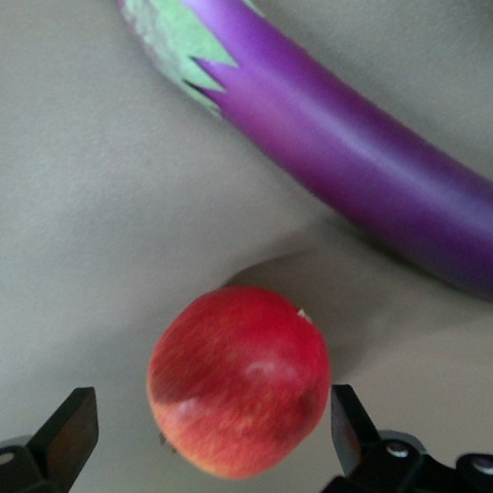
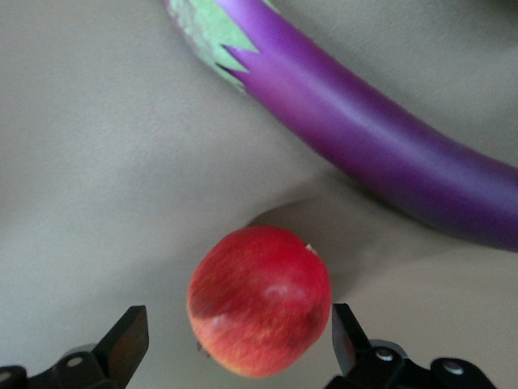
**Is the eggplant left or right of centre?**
right

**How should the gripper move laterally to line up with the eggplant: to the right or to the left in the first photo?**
right

